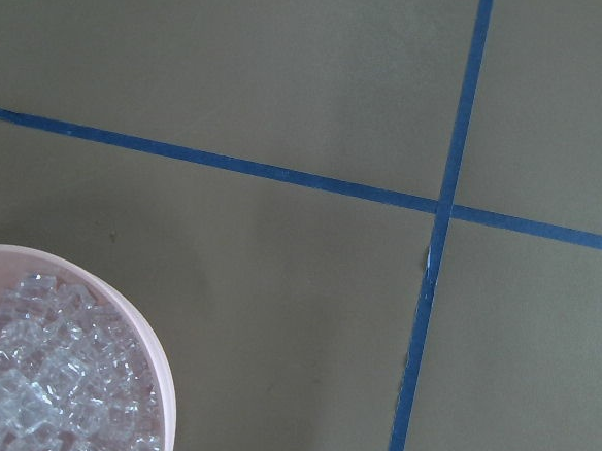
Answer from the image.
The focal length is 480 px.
Need the closer of the spot at pixel (98, 220) and the spot at pixel (24, 430) to the camera.
the spot at pixel (24, 430)
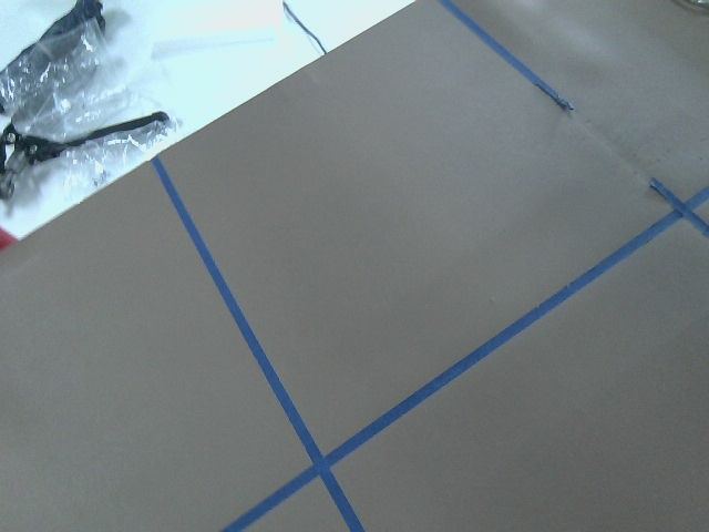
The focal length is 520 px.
Need the closer of the spot at pixel (89, 74) and the spot at pixel (369, 300) to the camera.
the spot at pixel (369, 300)
